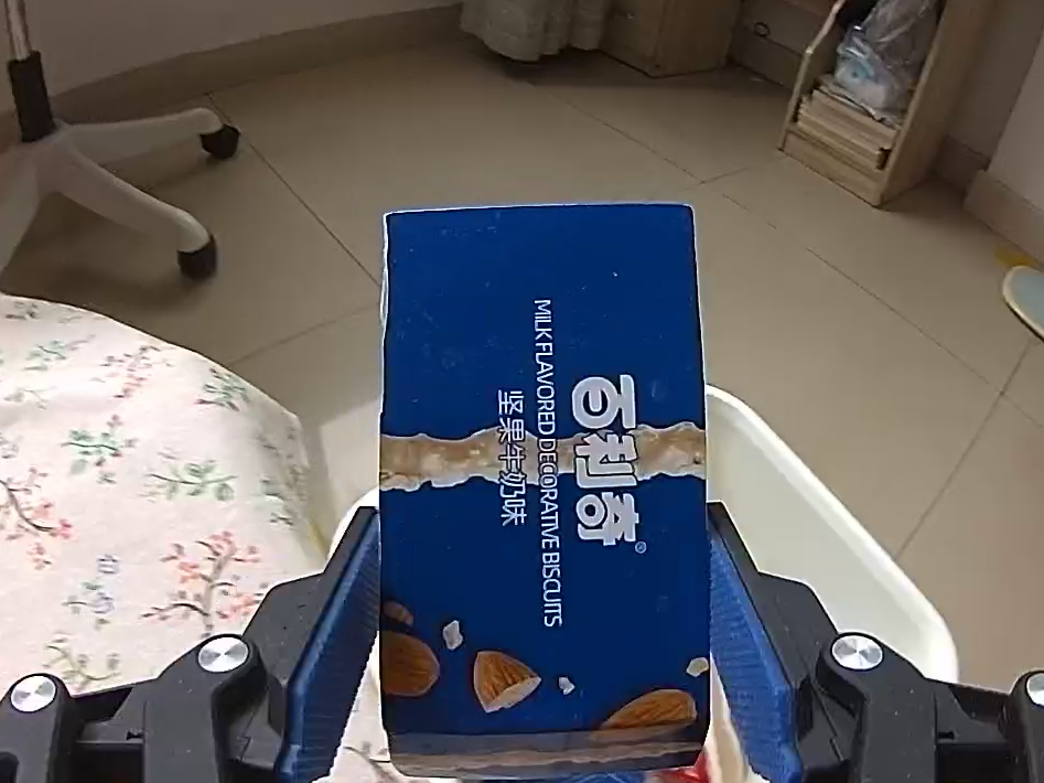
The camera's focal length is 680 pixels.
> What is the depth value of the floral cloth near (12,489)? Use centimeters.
24.7 centimeters.
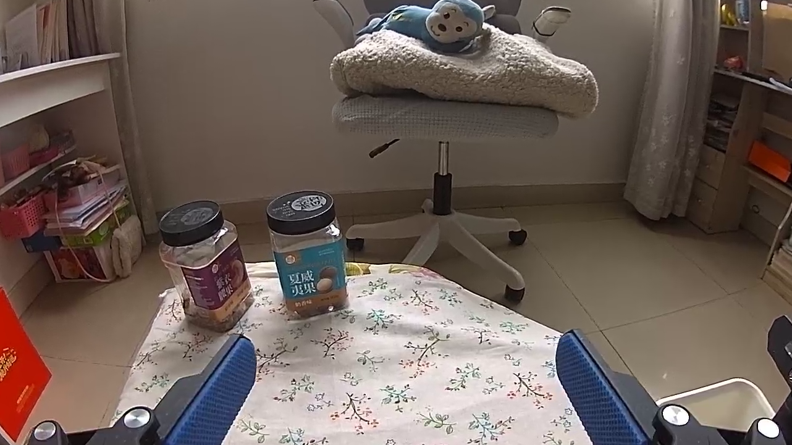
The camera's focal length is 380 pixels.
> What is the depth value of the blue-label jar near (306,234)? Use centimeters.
47.0 centimeters.
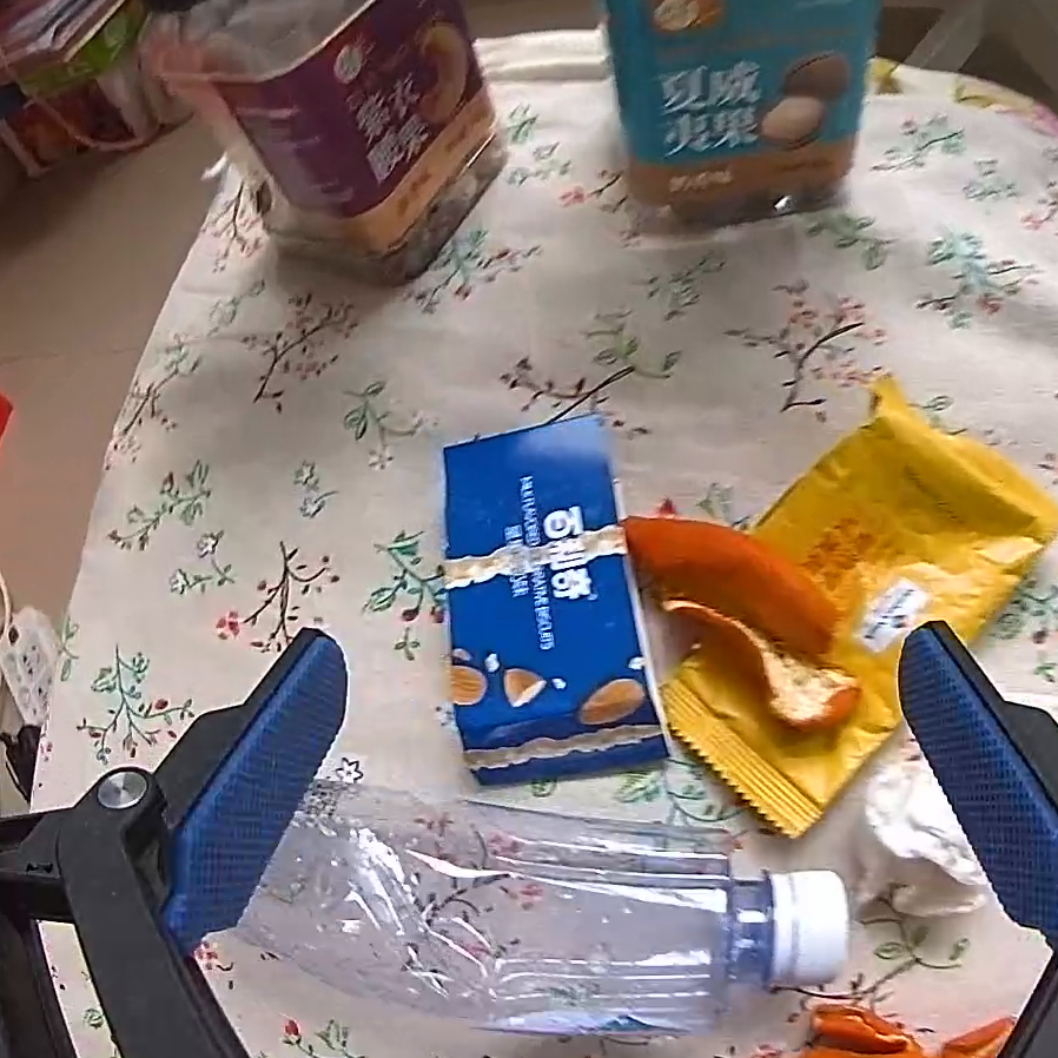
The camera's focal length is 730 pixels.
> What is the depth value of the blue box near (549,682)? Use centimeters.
18.7 centimeters.
